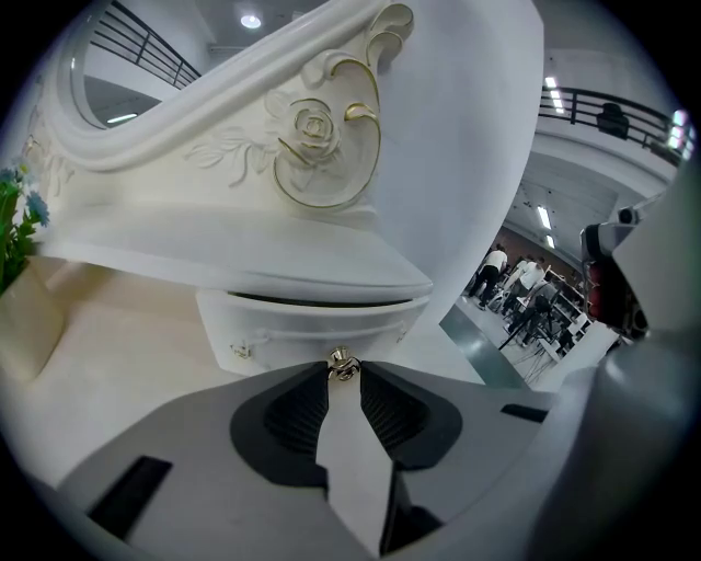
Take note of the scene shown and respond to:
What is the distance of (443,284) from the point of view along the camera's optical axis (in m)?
0.441

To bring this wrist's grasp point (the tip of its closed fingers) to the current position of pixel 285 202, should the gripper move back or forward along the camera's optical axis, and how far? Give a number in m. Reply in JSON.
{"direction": "forward", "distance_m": 0.061}

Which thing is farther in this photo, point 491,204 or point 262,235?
point 491,204

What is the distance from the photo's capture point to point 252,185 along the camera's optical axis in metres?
0.150

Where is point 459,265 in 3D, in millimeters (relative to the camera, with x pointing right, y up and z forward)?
(317, 42, 422)

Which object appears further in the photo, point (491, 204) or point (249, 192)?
point (491, 204)

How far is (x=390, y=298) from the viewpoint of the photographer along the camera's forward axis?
0.114m

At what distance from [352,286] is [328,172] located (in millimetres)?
148

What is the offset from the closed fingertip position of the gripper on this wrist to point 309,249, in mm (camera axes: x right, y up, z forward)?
(-37, 76, 10)

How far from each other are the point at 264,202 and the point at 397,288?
0.545 feet

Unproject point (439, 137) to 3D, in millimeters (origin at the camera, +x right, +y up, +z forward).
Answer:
(155, 243, 208)

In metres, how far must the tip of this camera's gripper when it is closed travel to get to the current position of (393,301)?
0.046

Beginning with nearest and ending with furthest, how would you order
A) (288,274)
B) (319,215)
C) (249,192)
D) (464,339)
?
(288,274), (249,192), (319,215), (464,339)

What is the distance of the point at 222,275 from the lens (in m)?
0.073

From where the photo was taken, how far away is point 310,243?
0.131 meters

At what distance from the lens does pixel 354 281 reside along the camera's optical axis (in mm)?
100

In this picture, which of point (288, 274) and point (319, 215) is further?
point (319, 215)

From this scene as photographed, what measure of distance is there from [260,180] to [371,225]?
154mm

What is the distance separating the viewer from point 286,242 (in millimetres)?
126

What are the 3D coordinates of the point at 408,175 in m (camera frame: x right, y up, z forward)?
(0.097, 0.171, 0.237)

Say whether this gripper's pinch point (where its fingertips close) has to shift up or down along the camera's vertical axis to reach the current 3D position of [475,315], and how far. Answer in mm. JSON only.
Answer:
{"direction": "down", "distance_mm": 591}

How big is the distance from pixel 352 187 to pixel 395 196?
0.104 m

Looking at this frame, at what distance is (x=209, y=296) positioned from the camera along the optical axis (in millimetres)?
89

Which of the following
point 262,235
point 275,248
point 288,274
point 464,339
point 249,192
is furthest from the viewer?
point 464,339

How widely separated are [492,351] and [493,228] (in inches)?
110.00

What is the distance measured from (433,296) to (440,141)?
385 mm

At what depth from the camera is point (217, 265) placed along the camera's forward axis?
0.238ft
